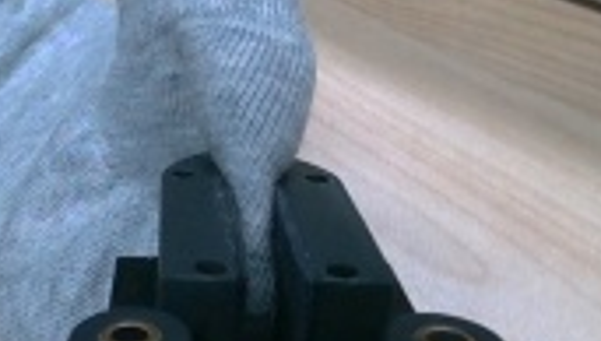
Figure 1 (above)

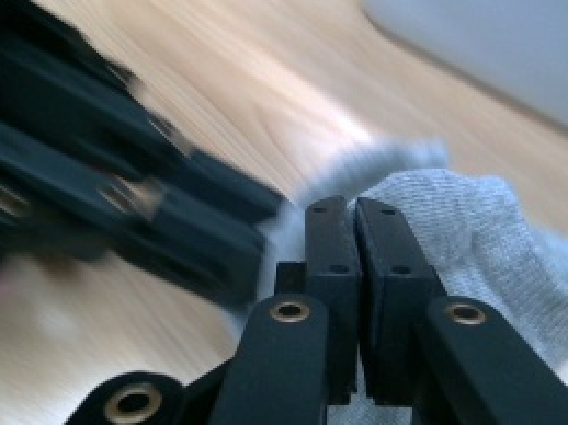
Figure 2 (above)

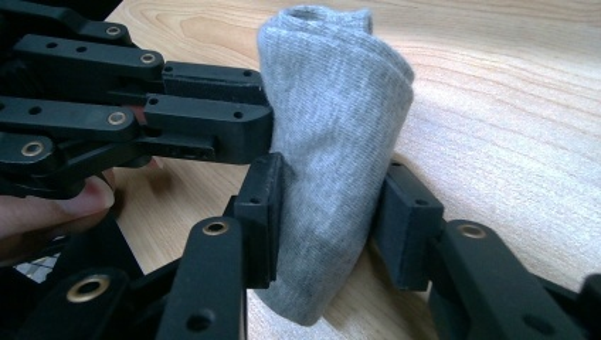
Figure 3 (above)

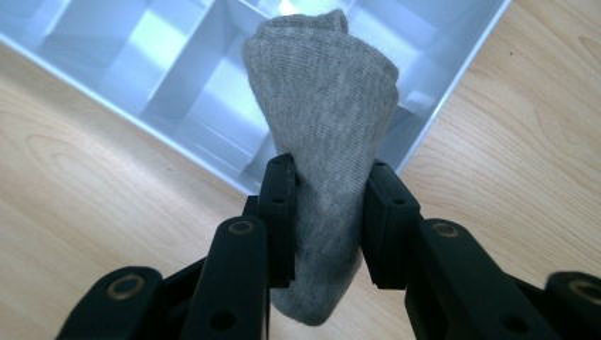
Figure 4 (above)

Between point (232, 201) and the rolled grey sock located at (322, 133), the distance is 15 cm.
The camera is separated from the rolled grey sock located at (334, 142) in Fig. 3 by 8 cm.
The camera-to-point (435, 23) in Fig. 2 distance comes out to 18 cm.
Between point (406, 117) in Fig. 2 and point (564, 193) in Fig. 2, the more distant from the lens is point (406, 117) in Fig. 2.
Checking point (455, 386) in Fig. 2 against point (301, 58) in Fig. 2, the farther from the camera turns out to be point (301, 58) in Fig. 2.
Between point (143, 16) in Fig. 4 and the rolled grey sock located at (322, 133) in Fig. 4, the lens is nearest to the rolled grey sock located at (322, 133) in Fig. 4.
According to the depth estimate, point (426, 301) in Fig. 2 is 7 cm from the camera.
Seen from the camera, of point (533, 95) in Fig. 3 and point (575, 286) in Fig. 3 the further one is point (533, 95) in Fig. 3.
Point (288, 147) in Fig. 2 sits 18 cm from the camera.
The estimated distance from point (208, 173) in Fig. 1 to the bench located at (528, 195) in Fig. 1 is 9 cm.
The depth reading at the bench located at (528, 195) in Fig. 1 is 16 cm.
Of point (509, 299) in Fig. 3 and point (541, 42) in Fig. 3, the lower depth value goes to point (509, 299) in Fig. 3.
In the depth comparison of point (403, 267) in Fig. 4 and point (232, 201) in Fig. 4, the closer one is point (403, 267) in Fig. 4.
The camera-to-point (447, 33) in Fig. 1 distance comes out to 19 cm.
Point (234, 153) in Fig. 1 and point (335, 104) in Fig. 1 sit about 8 cm from each other.
